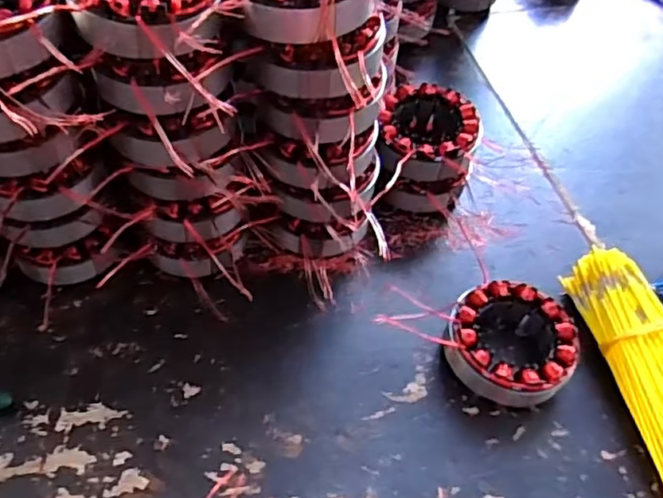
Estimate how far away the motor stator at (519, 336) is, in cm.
44.9
